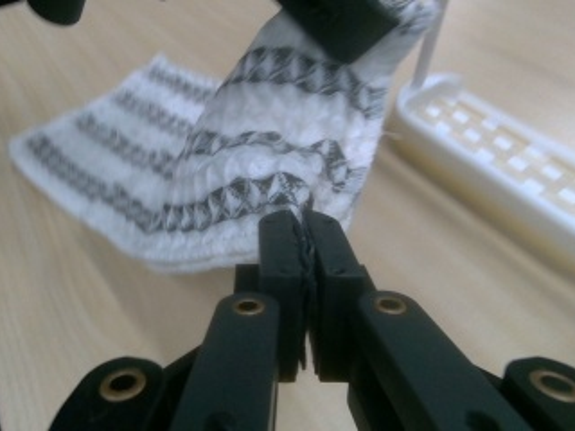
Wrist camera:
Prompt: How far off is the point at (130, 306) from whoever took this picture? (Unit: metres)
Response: About 0.188 metres

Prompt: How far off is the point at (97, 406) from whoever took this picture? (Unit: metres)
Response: About 0.050 metres

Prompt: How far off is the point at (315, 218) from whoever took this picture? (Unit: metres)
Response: About 0.104 metres

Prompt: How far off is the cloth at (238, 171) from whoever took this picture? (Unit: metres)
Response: About 0.140 metres

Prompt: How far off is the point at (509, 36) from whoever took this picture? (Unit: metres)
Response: About 0.347 metres

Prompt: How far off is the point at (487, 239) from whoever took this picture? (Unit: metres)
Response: About 0.218 metres

